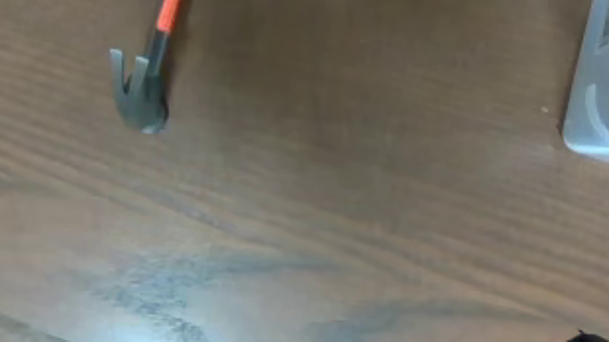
Q: is the camera less than 0.8 metres away from the spot at pixel 486,40
True or false?
A: True
Q: Give me the range from the camera to the spot at pixel 24,111. In m, please. A rough figure will do.
A: 0.30 metres
Q: What's the distance from my viewpoint to the spot at pixel 205,303 (m)? A rough figure will do.
A: 0.31 metres
Q: Work out how far the spot at pixel 486,40 is from the spot at pixel 171,209. In m, please. A rough figure will do.
A: 0.18 metres
Q: Need depth of the spot at pixel 321,307 from the camera. In m, please. A rough figure will do.
A: 0.31 metres
Q: Not the pixel distance, the real one: how far is the spot at pixel 205,303 from the spot at pixel 433,183 (m)? A rough figure will do.
A: 0.12 metres
